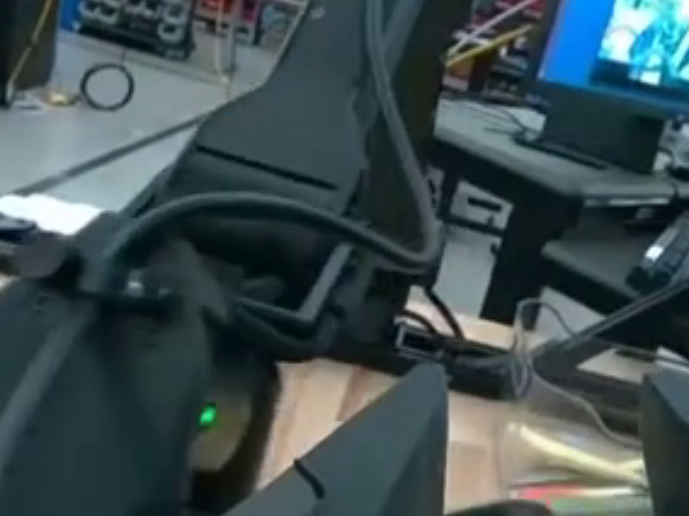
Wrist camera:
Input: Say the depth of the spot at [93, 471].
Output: about 8.1 in
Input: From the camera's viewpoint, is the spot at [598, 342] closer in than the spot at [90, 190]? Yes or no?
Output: yes
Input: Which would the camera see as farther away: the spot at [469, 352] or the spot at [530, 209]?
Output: the spot at [530, 209]
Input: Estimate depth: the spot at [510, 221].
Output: about 38.8 in
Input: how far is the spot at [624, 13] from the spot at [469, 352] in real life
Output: about 19.0 in
